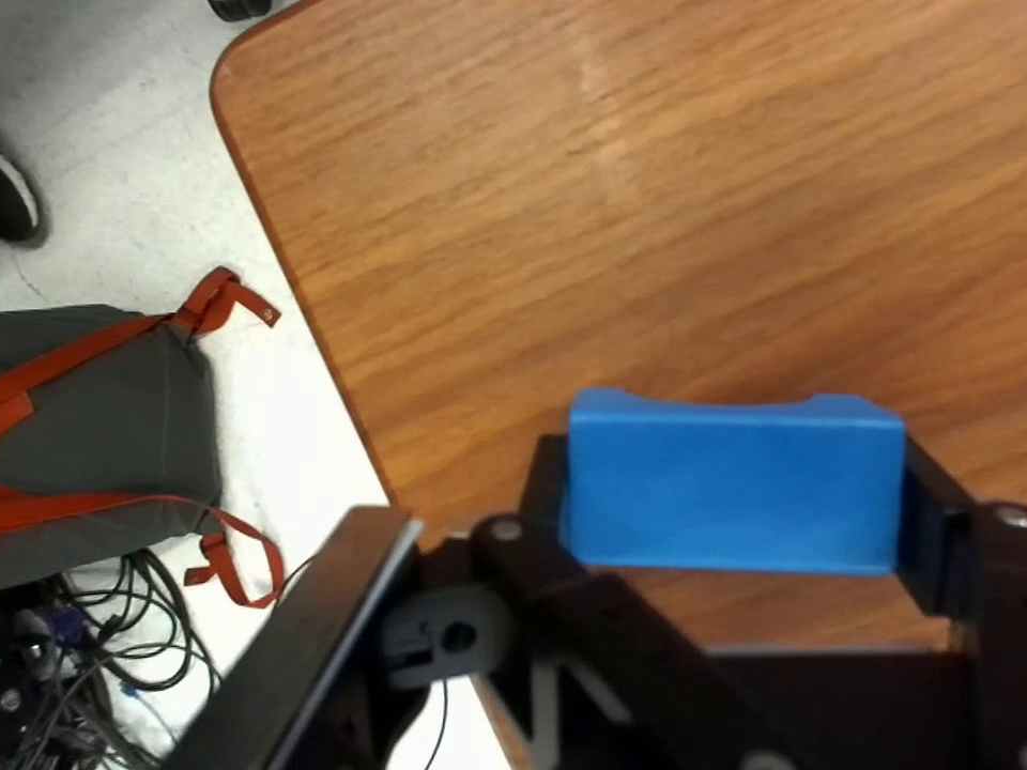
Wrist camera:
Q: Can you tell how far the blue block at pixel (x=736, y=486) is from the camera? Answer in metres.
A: ~0.146 m
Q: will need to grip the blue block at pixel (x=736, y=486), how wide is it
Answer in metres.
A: ~0.031 m
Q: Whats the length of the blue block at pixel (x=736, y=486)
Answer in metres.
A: ~0.062 m
